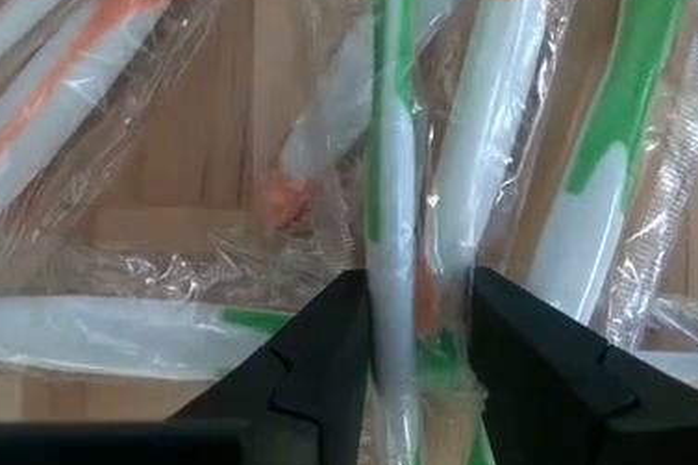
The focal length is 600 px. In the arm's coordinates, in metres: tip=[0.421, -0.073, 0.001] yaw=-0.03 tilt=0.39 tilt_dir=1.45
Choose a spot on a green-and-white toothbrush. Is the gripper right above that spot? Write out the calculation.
Green-and-white toothbrush: at (395, 75)
Going straight down, the gripper lands at: (424, 288)
Gap right in the picture: about -0.006 m
Gap up in the picture: about 0.037 m
Picture right, in the arm's axes = (cos(yaw), sin(yaw)) = (cos(-0.03), sin(-0.03)) = (1.000, -0.030)
Picture up, in the arm's axes = (-sin(yaw), cos(yaw)) = (0.030, 1.000)
Move = gap right * picture right + gap up * picture up = -0.006 * (1.000, -0.030) + 0.037 * (0.030, 1.000) = (-0.005, 0.037) m
Target = tip + move = (0.421, -0.073) + (-0.005, 0.037) = (0.416, -0.036) m
Length of the move = sqrt((-0.005)^2 + 0.037^2) = 0.037 m
Lined up (within 0.02 m)? 0.037 >= 0.02, so no
